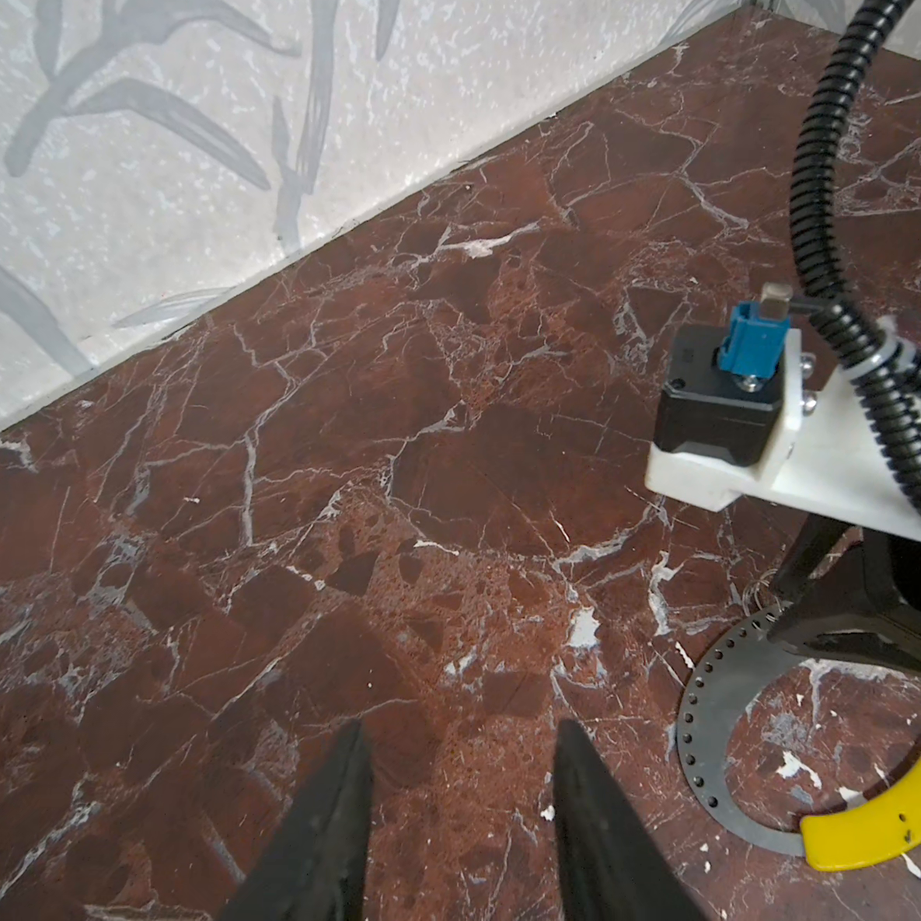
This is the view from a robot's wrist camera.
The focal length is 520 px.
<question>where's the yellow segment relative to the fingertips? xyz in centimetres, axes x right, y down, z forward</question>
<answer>(16.3, 9.6, 11.9)</answer>
